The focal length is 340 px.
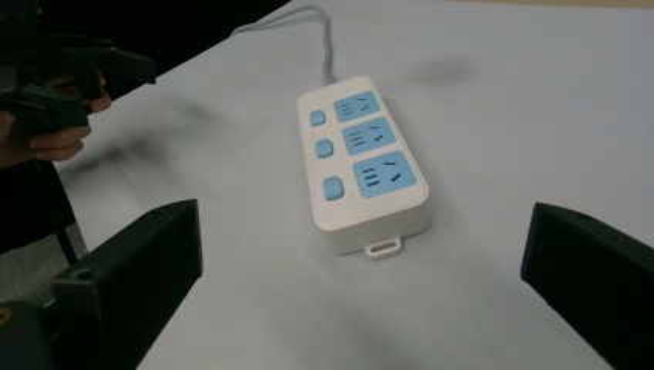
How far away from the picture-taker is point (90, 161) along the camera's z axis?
407mm

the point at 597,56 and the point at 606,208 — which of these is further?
the point at 597,56

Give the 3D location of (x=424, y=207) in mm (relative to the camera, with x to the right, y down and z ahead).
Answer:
(57, 13, 194)

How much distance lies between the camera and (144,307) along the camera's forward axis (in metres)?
0.07

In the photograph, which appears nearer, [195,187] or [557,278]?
[557,278]

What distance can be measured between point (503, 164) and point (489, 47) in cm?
16.9

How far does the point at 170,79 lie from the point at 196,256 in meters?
0.52

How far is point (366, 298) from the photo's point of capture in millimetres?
191

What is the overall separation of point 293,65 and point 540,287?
398mm

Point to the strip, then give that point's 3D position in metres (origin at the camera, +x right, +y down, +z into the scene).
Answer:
(360, 162), at (0.023, -0.015, 0.226)

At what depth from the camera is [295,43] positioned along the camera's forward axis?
18.86 inches

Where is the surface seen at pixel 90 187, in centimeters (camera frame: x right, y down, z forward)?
(-25.6, 0.3, 36.1)

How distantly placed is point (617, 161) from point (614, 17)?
0.641ft

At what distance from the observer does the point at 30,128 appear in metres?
0.30

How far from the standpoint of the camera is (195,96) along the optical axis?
1.481 feet

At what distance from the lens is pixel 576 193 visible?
19.8 centimetres

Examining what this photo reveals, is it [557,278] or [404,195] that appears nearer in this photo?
[557,278]

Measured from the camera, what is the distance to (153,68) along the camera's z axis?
330 millimetres
